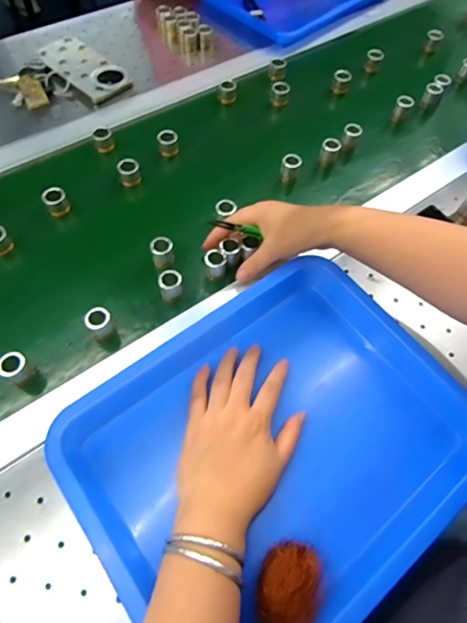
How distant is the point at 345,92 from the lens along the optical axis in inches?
24.42

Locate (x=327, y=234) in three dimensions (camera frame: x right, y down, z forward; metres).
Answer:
(0.088, -0.073, 0.382)

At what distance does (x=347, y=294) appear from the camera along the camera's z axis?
41.8 centimetres

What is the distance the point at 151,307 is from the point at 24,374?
0.462 ft

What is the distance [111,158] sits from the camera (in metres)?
0.543

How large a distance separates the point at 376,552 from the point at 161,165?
514mm

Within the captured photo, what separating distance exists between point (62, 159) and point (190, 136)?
0.593ft

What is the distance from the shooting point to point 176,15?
65.7cm

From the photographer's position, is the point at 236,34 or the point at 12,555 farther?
the point at 236,34

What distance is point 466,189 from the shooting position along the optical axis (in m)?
0.529

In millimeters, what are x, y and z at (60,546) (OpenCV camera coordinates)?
(-138, 187, 324)

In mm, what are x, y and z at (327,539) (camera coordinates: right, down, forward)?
(79, 191, 342)

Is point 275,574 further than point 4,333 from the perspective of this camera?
No

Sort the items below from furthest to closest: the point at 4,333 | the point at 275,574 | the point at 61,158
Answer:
the point at 61,158
the point at 4,333
the point at 275,574

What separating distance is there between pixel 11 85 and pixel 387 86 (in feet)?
1.933

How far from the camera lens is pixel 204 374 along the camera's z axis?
0.386 m

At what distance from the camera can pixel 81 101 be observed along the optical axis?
0.591 meters

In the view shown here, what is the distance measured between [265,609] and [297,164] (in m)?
0.459

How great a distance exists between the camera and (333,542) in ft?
1.123

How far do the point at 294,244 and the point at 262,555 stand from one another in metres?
0.269

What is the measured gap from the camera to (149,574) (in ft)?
1.015

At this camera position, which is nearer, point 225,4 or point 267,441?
point 267,441

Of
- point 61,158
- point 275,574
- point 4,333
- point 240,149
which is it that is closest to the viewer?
point 275,574
